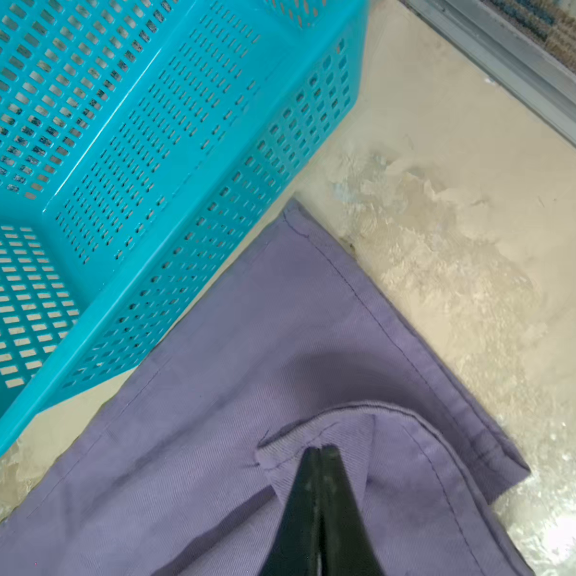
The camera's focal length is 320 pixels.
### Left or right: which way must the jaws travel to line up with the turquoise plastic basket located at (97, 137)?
left

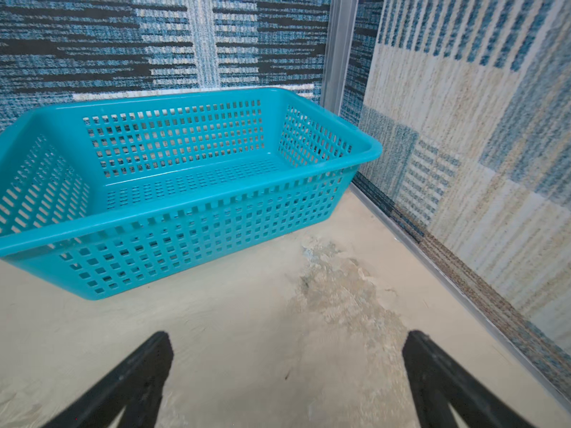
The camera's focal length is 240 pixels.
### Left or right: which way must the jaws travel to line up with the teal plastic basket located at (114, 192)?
left

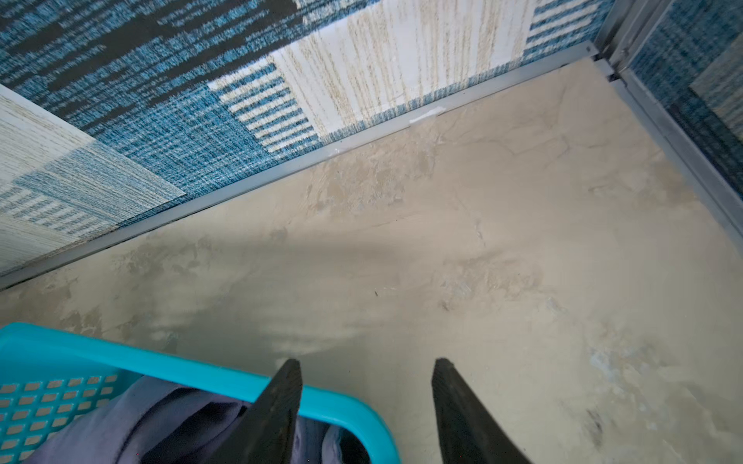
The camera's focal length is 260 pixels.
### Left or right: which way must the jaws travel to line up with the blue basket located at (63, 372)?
left

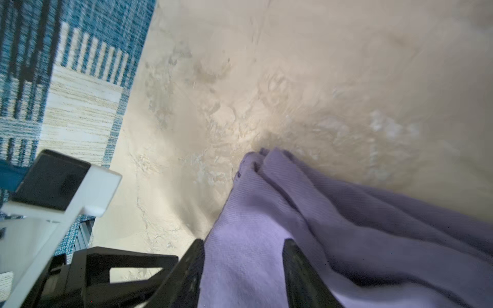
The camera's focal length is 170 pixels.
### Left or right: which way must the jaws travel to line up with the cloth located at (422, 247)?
right

